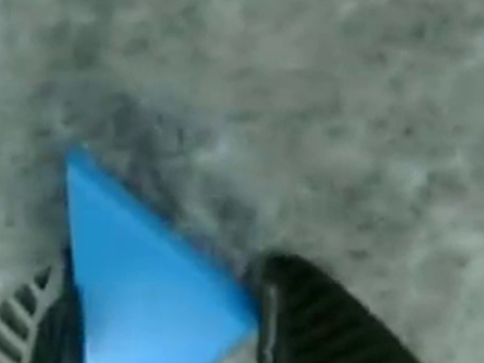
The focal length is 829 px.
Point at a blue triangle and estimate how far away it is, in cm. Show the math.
Pixel: (148, 314)
Edge pixels: (81, 309), (250, 298)
Size in the image = sqrt((250 - 81)^2 + (309 - 298)^2) = 169 px
Physical size ≈ 2.5 cm
Distance from the camera = focal length * physical size / size in the image = 829 * 2.5 / 169 = 12.3 cm
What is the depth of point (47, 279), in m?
0.120
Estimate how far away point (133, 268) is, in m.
0.118
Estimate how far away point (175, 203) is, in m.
0.119
